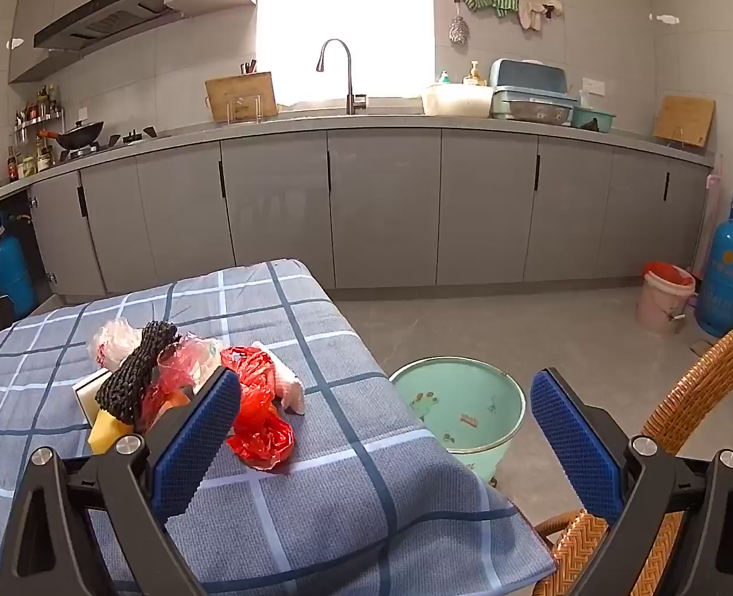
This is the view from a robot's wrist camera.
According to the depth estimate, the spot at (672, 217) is 1.33 m from the camera.
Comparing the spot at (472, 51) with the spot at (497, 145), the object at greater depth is the spot at (472, 51).
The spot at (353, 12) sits 1.40 m from the camera.
